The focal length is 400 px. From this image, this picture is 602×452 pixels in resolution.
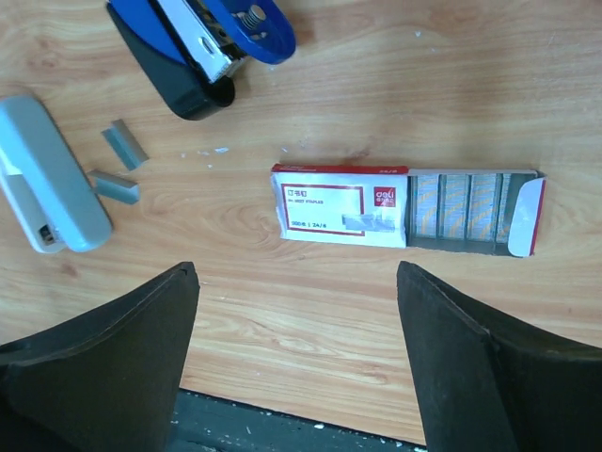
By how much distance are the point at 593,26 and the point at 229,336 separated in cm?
26.7

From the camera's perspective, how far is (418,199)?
0.189 m

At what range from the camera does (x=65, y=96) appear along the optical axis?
0.246 metres

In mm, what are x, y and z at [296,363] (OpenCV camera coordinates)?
(-3, 96, 283)

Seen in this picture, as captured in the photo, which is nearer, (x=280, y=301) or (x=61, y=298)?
(x=280, y=301)

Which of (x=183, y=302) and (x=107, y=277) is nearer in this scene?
(x=183, y=302)

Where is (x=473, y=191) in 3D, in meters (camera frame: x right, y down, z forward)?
(0.078, -0.015, 0.181)

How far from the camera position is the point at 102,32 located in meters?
0.216

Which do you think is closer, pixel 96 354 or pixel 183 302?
pixel 96 354

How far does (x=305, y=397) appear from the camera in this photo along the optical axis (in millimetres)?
298

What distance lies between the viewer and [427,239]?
0.197 meters

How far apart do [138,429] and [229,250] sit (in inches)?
6.49

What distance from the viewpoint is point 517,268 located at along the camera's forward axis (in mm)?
196

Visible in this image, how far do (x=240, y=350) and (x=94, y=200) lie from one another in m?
0.149

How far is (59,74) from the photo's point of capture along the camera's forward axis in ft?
0.785

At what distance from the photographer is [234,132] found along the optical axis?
21.6 centimetres

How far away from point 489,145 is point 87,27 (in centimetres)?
21.7

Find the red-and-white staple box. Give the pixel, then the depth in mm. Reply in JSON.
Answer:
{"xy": [405, 210], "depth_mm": 192}
